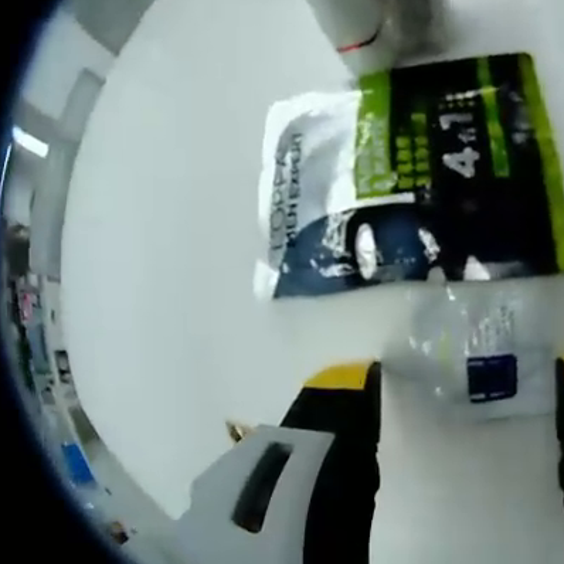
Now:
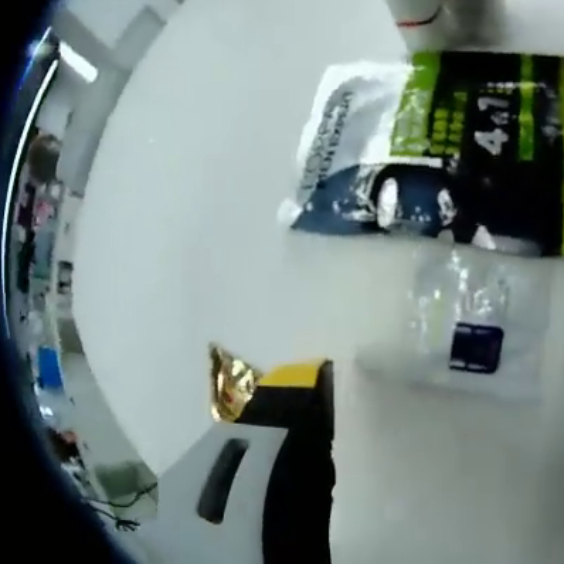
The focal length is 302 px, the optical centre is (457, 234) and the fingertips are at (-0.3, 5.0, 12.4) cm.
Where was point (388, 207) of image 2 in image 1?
[368, 255]
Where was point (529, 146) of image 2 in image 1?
[503, 160]
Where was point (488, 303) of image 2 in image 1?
[494, 333]
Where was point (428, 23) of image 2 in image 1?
[371, 42]
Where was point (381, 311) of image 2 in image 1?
[388, 360]
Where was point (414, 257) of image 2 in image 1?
[408, 299]
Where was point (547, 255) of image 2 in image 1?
[543, 273]
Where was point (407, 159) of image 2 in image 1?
[376, 200]
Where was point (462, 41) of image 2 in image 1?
[410, 54]
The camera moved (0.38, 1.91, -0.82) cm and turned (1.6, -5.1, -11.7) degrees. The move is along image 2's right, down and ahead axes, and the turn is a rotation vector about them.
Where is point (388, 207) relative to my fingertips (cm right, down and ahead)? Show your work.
Same point in image 1: (368, 255)
Lens distortion: small
Corrected for the turn = (368, 255) rotated by (-1.6, 5.1, 11.7) degrees = (393, 247)
Parallax in y = 247 - 207 = 40 px
Pixels from centre = 247 - 234 = 13 px
Depth = (focal length * move down - pixels from centre * move ahead) / parallax = (302 * 1.91 - 13 * (-0.82)) / 40 = (576.82 - (-10.66)) / 40 = 587.48 / 40 = 14.7 cm
Right of the camera = (x - centre x) * depth / focal length = (388 - 457) * 14.7 / 302 = -3.4 cm
Down from the camera = (y - centre y) * depth / focal length = (207 - 234) * 14.7 / 302 = -1.3 cm
Offset = (right, down, depth) - fingertips = (-3.4, -1.3, 14.7) - (-0.3, 5.0, 12.4) = (-3.1, -6.3, 2.3) cm
Would closing now pinch that exact spot? no
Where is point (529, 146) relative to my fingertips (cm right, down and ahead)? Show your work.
Same point in image 1: (503, 160)
Lens distortion: too large to triangulate
Depth by eye ~ 14.0 cm
Right of the camera ~ 3.5 cm
Down from the camera ~ -4.3 cm
Offset = (right, down, depth) - fingertips = (3.5, -4.3, 14.0) - (-0.3, 5.0, 12.4) = (3.8, -9.3, 1.6) cm
Would closing now pinch that exact spot? no
